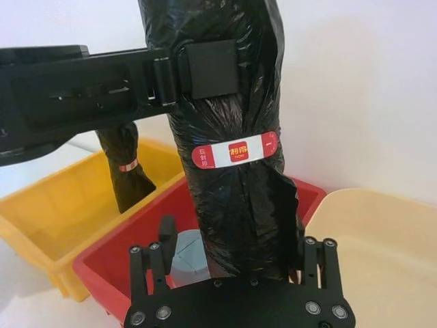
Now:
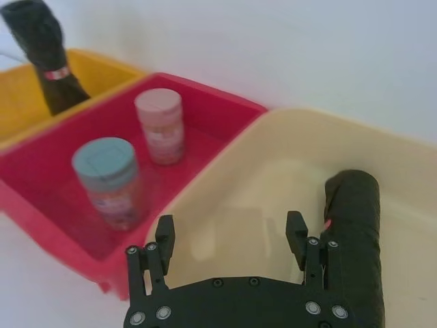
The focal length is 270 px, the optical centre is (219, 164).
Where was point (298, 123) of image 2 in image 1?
[355, 202]
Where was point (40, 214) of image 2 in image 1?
hidden
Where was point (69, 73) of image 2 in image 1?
[137, 163]
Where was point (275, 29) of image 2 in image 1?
[327, 121]
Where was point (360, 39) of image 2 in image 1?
[411, 131]
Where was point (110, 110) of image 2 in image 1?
[176, 196]
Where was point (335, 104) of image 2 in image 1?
[391, 184]
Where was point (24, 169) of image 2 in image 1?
[108, 261]
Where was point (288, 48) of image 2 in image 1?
[341, 137]
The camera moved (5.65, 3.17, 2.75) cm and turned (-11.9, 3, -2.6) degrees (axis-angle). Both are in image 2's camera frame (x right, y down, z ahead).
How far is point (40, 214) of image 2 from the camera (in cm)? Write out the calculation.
Same point in image 1: hidden, so can't triangulate
Depth by eye ~ 19.9 cm
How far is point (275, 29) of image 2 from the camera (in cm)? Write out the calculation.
Same point in image 1: (327, 121)
Lens distortion: small
Corrected for the turn = (327, 121) rotated by (11.9, -3, 2.6) degrees = (319, 67)
Shift in x = 319 - 275 = 44 px
Pixels from centre = 319 - 219 = 100 px
Depth = (focal length * move right - pixels from centre * move ahead) / shift = (270 * 5.65 - 100 * 2.75) / 44 = (1525.5 - 275) / 44 = 1250.5 / 44 = 28.4 cm
